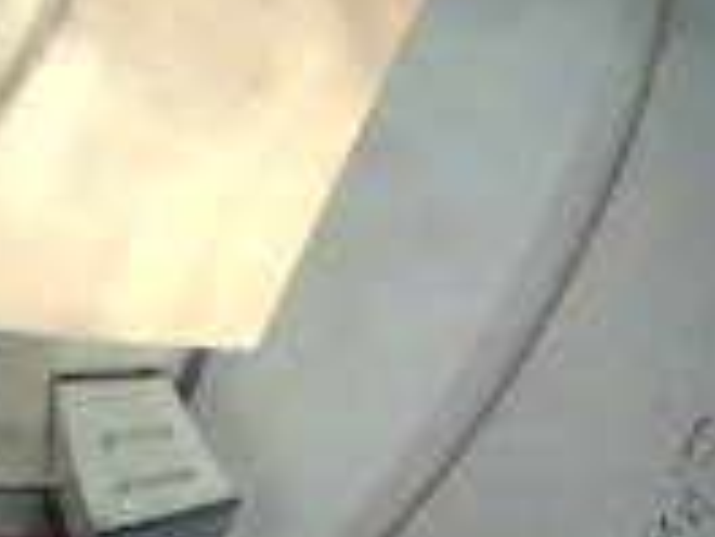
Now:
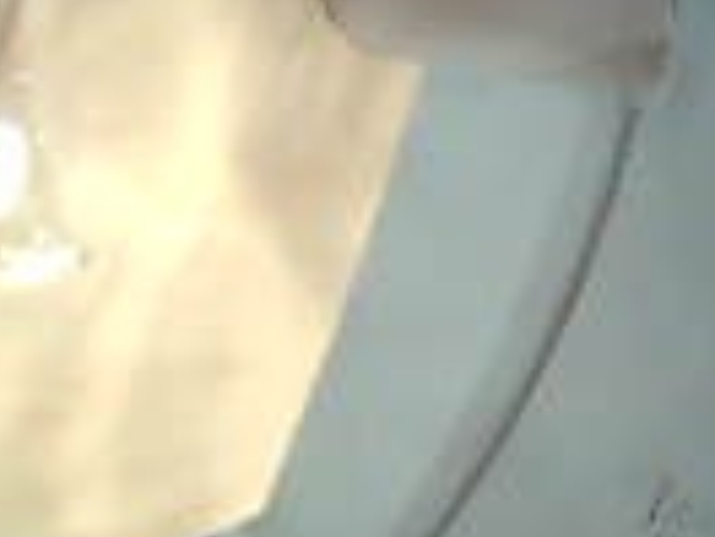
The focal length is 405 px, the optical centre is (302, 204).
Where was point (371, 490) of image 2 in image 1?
[365, 429]
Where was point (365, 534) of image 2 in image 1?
[352, 482]
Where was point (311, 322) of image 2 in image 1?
[350, 79]
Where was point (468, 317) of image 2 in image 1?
[491, 232]
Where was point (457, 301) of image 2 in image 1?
[481, 216]
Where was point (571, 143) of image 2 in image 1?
[600, 67]
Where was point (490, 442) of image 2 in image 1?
[503, 371]
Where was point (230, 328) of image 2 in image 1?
[272, 30]
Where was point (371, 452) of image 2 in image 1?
[371, 384]
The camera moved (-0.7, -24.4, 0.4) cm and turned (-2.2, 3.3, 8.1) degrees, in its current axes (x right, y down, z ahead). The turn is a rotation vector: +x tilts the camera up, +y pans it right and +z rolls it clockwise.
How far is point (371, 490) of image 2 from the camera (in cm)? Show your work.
In image 1: (365, 429)
Lens distortion: too large to triangulate
Depth by eye: about 84.2 cm
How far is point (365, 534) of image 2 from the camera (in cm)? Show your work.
In image 1: (352, 482)
Lens distortion: too large to triangulate
Depth by eye: about 83.3 cm
